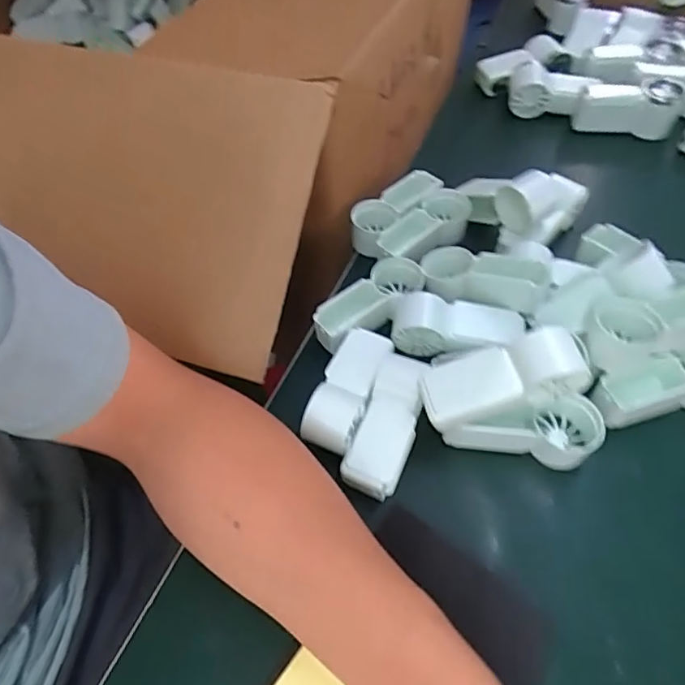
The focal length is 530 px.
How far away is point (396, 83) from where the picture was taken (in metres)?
0.435

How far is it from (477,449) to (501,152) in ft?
1.260

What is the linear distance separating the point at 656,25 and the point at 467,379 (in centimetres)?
54.5

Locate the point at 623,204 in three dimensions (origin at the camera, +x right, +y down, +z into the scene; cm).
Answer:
(30.1, -14.9, 58.1)

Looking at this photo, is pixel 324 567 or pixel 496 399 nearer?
pixel 324 567

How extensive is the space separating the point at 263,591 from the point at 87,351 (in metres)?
0.154

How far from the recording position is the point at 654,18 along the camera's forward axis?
0.602 m

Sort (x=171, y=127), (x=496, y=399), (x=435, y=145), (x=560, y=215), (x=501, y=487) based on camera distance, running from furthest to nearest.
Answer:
1. (x=435, y=145)
2. (x=560, y=215)
3. (x=171, y=127)
4. (x=501, y=487)
5. (x=496, y=399)

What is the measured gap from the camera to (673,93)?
20.29 inches

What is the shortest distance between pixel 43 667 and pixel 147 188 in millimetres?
372

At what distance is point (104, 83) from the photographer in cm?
39.1

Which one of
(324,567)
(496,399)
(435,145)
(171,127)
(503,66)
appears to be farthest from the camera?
(435,145)

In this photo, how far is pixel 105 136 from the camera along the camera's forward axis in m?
0.419

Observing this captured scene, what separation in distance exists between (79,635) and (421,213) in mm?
437

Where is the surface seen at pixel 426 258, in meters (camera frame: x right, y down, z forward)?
(0.067, -0.068, 0.426)

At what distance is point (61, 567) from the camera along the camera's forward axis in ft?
1.301

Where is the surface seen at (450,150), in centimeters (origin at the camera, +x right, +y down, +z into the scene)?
(12.9, -23.3, 63.9)

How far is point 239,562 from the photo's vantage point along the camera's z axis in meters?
0.281

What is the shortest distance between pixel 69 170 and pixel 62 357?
274mm

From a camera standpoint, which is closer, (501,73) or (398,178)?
(398,178)

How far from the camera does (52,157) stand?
1.428 feet

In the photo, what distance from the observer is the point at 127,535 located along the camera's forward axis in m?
0.459
